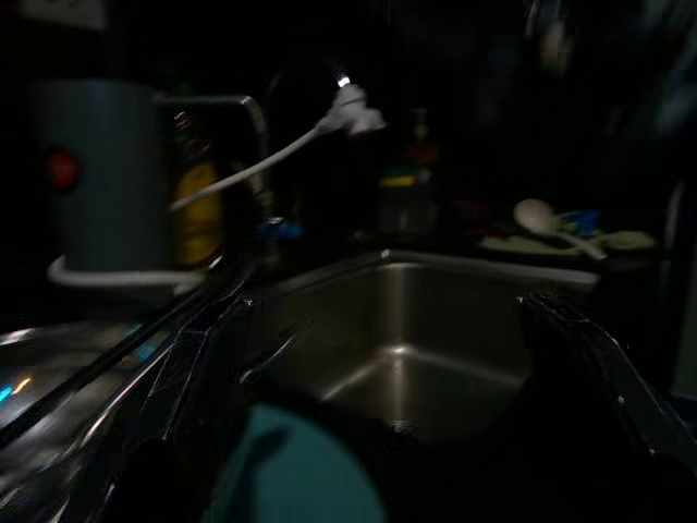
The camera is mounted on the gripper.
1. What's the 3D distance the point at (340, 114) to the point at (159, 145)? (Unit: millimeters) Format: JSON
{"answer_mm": 218}
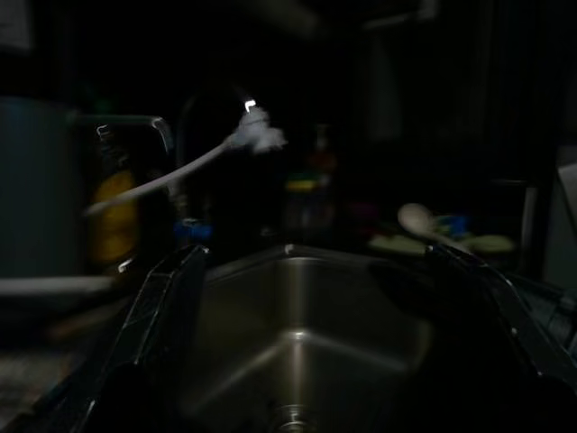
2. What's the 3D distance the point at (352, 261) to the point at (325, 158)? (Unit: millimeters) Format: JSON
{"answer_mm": 357}
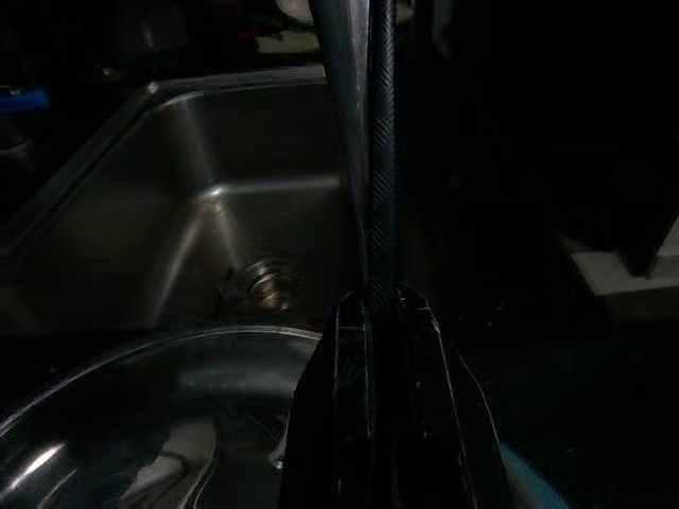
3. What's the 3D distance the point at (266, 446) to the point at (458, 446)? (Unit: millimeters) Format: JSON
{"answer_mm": 114}
